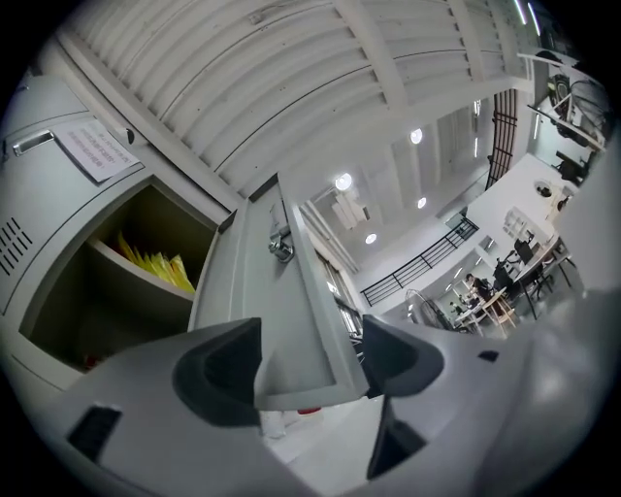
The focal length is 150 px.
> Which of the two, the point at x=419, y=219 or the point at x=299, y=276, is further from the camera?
point at x=419, y=219
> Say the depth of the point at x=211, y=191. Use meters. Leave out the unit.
1.09
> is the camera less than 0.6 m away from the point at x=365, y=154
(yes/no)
No.
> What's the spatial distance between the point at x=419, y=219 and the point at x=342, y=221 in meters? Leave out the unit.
3.70
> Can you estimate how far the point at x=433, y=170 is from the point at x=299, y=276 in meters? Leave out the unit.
6.48
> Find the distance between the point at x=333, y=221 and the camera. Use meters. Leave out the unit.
4.80
